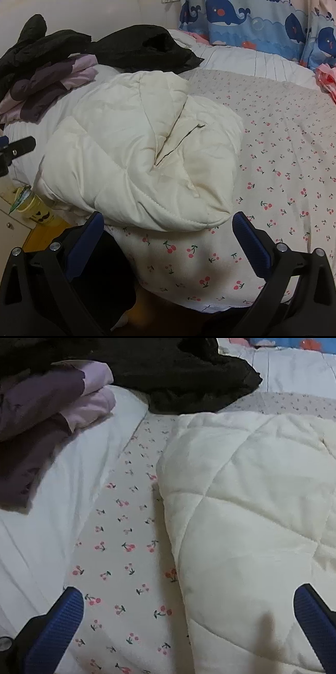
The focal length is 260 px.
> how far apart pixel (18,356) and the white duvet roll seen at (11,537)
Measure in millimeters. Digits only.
226
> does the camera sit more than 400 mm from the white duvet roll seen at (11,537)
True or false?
false
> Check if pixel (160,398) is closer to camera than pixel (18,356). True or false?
false
